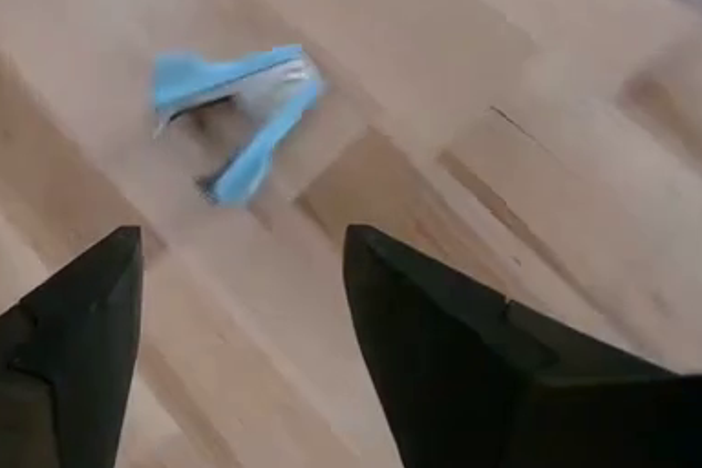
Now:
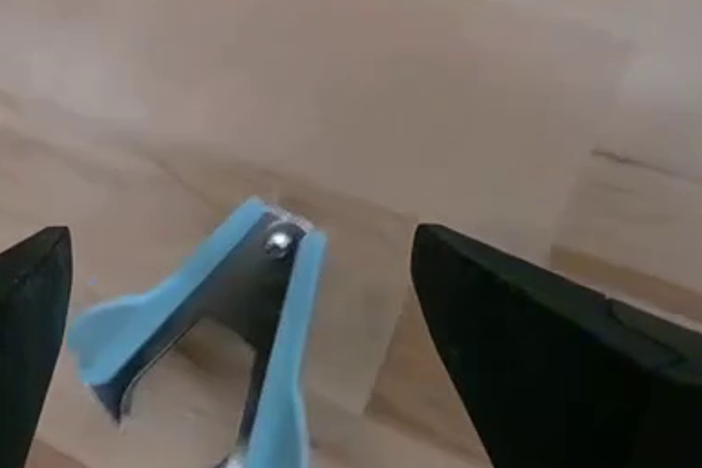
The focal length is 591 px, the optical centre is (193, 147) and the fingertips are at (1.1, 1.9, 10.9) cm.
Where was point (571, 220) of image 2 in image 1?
[462, 139]
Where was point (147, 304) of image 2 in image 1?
[202, 69]
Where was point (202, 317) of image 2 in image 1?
[235, 94]
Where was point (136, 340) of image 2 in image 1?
[192, 88]
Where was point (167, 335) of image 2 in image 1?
[212, 93]
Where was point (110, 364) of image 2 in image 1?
[172, 93]
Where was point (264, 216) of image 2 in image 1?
[294, 58]
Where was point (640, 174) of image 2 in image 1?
[513, 130]
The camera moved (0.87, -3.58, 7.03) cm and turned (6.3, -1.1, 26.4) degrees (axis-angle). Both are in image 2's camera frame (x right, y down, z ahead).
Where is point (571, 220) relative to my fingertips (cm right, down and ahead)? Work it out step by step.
In image 1: (462, 139)
Lens distortion: small
Corrected for the turn = (462, 139) rotated by (-6.3, 1.1, -26.4) degrees = (456, 80)
Shift in y = 80 − 220 = -140 px
Pixels from centre = 80 − 147 = -67 px
Depth = (focal length × move down − pixels from centre × move ahead) / shift = (591 × (-3.58) − (-67) × 7.03) / (-140) = (-2115.78 − (-471.01)) / (-140) = -1644.77 / (-140) = 11.7 cm
Right of the camera = (x − centre x) × depth / focal length = (571 − 193) × 11.7 / 591 = 7.5 cm
Down from the camera = (y − centre y) × depth / focal length = (220 − 147) × 11.7 / 591 = 1.4 cm
Offset = (right, down, depth) − fingertips = (7.5, 1.4, 11.7) − (1.1, 1.9, 10.9) = (6.4, -0.5, 0.8) cm
If I closed now, would that point be between the fingertips? no
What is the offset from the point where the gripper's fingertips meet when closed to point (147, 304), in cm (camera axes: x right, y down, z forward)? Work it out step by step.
In image 1: (202, 69)
Lens distortion: small
Corrected for the turn = (202, 69) rotated by (-6.3, 1.1, -26.4) degrees = (192, 134)
Shift in y = 134 − 304 = -170 px
Pixels from centre = 134 − 147 = -13 px
Depth = (focal length × move down − pixels from centre × move ahead) / shift = (591 × (-3.58) − (-13) × 7.03) / (-170) = (-2115.78 − (-91.39)) / (-170) = -2024.39 / (-170) = 11.9 cm
Right of the camera = (x − centre x) × depth / focal length = (147 − 193) × 11.9 / 591 = -0.9 cm
Down from the camera = (y − centre y) × depth / focal length = (304 − 147) × 11.9 / 591 = 3.2 cm
Offset = (right, down, depth) − fingertips = (-0.9, 3.2, 11.9) − (1.1, 1.9, 10.9) = (-2.0, 1.3, 1.0) cm
If I closed now, would that point be between the fingertips? maybe
